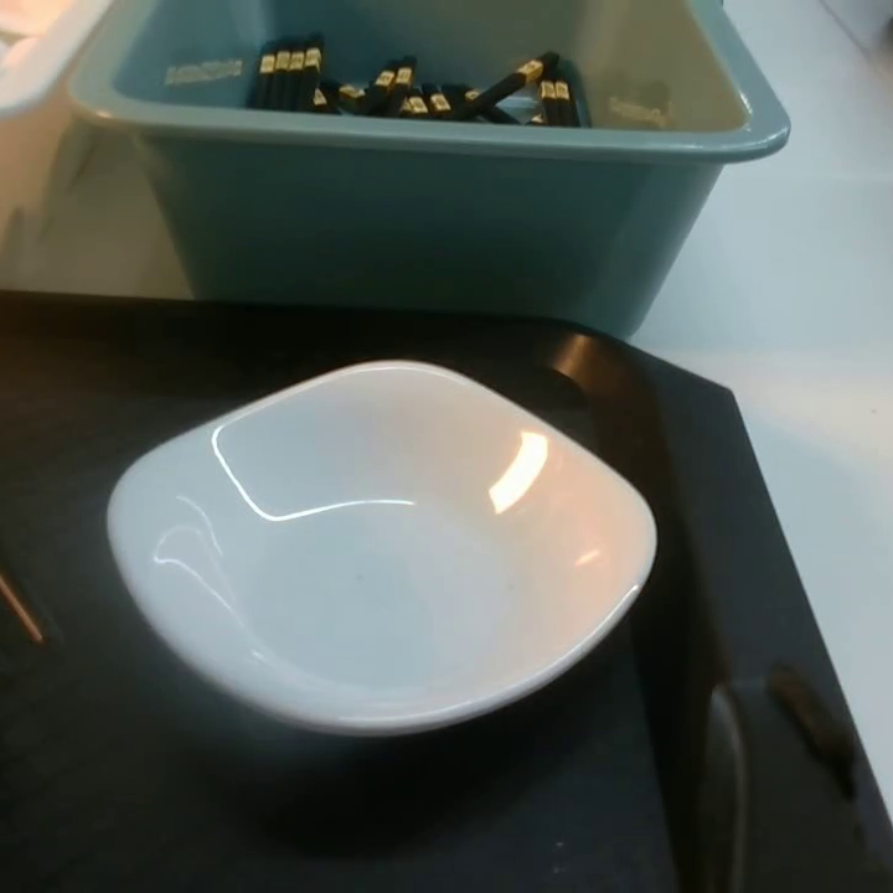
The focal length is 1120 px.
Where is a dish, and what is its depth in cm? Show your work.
Pixel: (387, 546)
Endpoints: (168, 645), (598, 458)
Apparent span = sqrt((598 - 168)**2 + (645 - 458)**2) = 469 px
Actual span ~ 12.4 cm
Distance from the camera = focal length * actual span / apparent span = 1120 * 12.4 / 469 = 29.6 cm
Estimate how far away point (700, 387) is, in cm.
34.6
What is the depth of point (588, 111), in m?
0.571
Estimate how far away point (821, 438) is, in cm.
38.2
